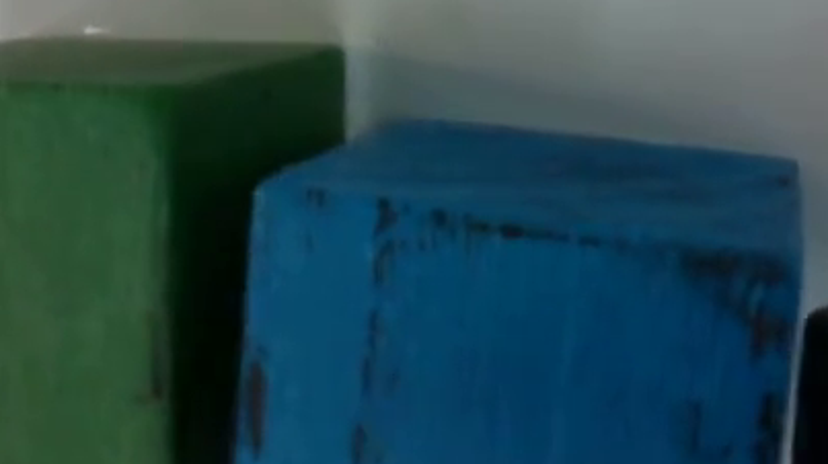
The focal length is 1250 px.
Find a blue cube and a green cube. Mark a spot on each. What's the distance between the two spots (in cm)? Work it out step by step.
Blue cube: at (510, 321), depth ≈ 10.5 cm
Green cube: at (9, 222), depth ≈ 12.2 cm
Difference in the image plane ≈ 4.8 cm
Depth difference = 12.2 - 10.5 = 1.7 cm
Straight-line distance = sqrt(difference in the image plane^2 + depth difference^2) = sqrt(4.8^2 + 1.7^2) = 5.1 cm
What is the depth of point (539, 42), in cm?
15.6
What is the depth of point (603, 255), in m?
0.103
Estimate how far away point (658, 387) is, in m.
0.102
